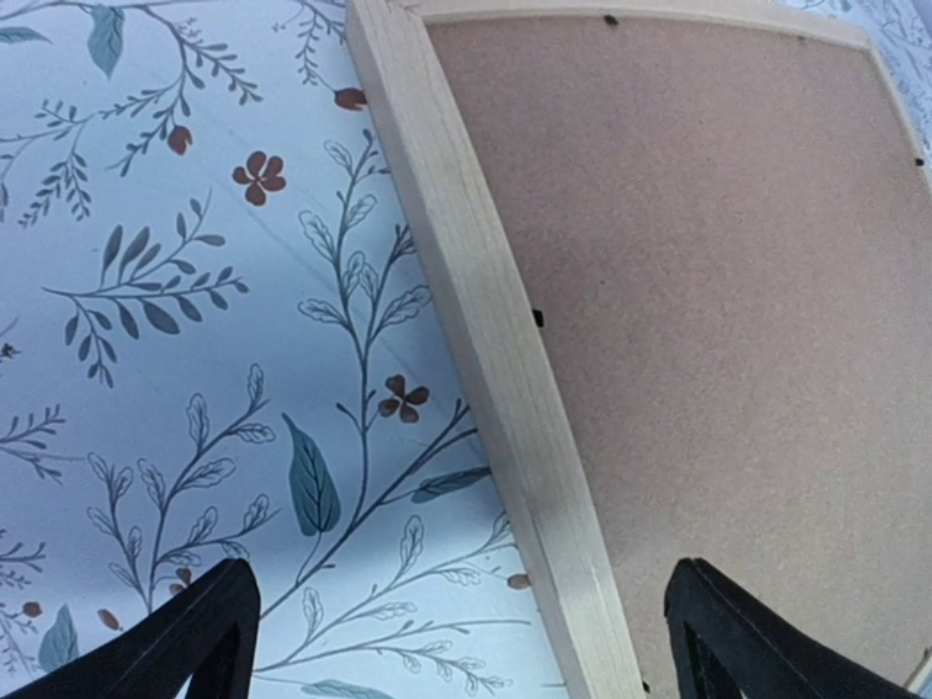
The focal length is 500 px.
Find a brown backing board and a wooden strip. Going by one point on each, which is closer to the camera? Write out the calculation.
Brown backing board: at (709, 192), depth ≈ 17.2 cm
Wooden strip: at (468, 261), depth ≈ 12.8 cm
Depths: 12.8 < 17.2
Answer: wooden strip
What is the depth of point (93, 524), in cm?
11.3
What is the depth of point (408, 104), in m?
0.130
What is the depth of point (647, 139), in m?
0.167
